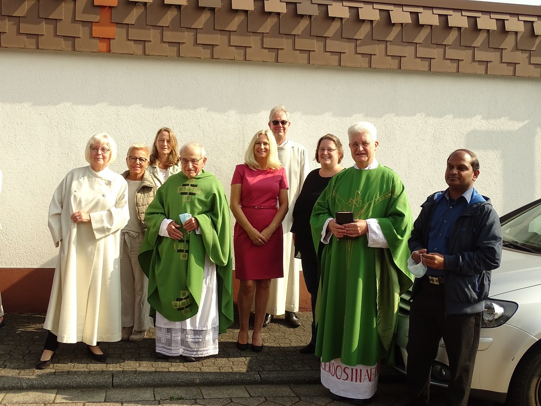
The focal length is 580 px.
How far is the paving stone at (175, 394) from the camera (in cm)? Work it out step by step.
Edge pixels: (153, 393), (204, 392)
Actual size ≈ 38.1 cm
Apparent size = √((204 − 153)² + (393 − 392)²) = 51 px
Depth = focal length × actual size / apparent size = 580 × 38.1 / 51 = 433.3 cm
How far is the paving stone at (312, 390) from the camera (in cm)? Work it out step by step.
Edge pixels: (292, 390), (329, 390)
Actual size ≈ 29.2 cm
Apparent size = 329 − 292 = 37 px
Depth = focal length × actual size / apparent size = 580 × 29.2 / 37 = 457.7 cm
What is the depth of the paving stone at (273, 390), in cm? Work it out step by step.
Edge pixels: (247, 391), (292, 391)
Actual size ≈ 35.4 cm
Apparent size = 292 − 247 = 45 px
Depth = focal length × actual size / apparent size = 580 × 35.4 / 45 = 456.3 cm
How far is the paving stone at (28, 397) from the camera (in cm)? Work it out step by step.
Edge pixels: (0, 398), (54, 397)
Actual size ≈ 39.8 cm
Apparent size = √((54 − 0)² + (398 − 397)²) = 54 px
Depth = focal length × actual size / apparent size = 580 × 39.8 / 54 = 427.5 cm
